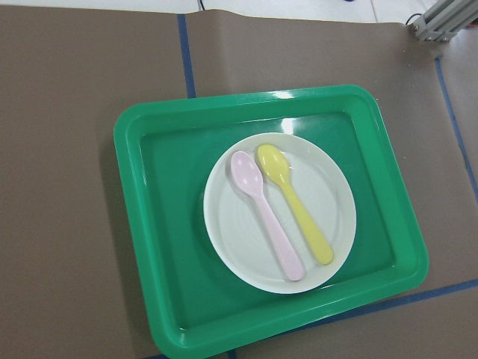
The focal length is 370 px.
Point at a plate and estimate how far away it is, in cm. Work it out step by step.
Pixel: (236, 231)
Opposite edges: (279, 133), (279, 292)
Span in the image = 292 − 133 = 159 px
Real span ≈ 17.5 cm
Distance from the camera = focal length × real span ÷ span in the image = 370 × 17.5 ÷ 159 = 40.7 cm
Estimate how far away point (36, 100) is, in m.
0.378
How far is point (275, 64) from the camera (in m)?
0.462
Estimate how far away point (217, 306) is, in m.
0.369
